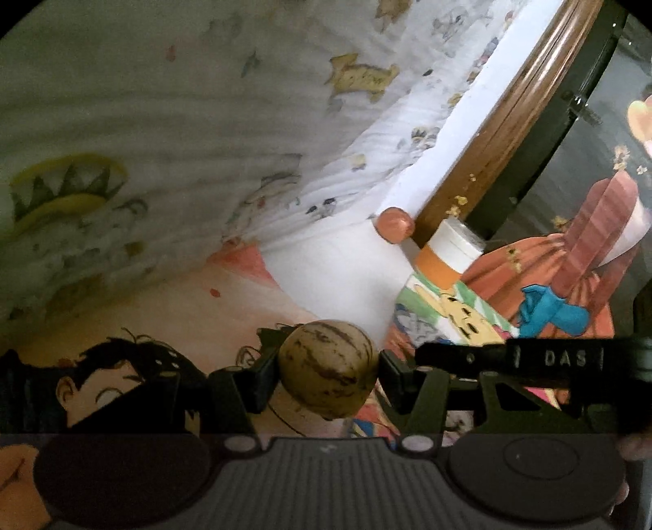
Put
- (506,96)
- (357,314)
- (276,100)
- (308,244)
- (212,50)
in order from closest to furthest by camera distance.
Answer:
(212,50) → (276,100) → (357,314) → (308,244) → (506,96)

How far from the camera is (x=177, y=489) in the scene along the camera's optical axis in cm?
3.9

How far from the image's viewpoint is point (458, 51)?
0.729ft

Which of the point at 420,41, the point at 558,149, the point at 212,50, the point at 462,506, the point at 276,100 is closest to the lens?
the point at 462,506

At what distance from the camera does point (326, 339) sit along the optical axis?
0.137 m

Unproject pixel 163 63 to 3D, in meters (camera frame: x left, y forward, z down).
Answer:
(0.042, 0.053, -0.055)

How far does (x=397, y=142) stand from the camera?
10.23 inches

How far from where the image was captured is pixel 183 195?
9.8 cm

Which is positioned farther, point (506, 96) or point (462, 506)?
point (506, 96)

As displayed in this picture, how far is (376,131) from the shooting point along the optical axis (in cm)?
23.1

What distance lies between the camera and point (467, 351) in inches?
5.93

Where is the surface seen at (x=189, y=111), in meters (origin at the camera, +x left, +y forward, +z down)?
(0.041, 0.072, -0.050)

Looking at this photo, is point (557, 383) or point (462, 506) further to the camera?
point (557, 383)

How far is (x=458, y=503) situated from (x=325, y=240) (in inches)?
12.90

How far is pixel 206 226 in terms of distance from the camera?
12.7 centimetres

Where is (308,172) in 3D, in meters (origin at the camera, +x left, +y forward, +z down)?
(0.012, 0.166, -0.063)

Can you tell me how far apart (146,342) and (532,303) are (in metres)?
0.845

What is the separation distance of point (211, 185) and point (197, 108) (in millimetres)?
37

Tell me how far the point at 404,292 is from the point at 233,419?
0.335 meters

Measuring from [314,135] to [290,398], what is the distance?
0.465 ft

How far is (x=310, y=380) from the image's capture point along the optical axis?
129 millimetres

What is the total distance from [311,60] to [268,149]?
0.139ft

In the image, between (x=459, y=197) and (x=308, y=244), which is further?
(x=459, y=197)
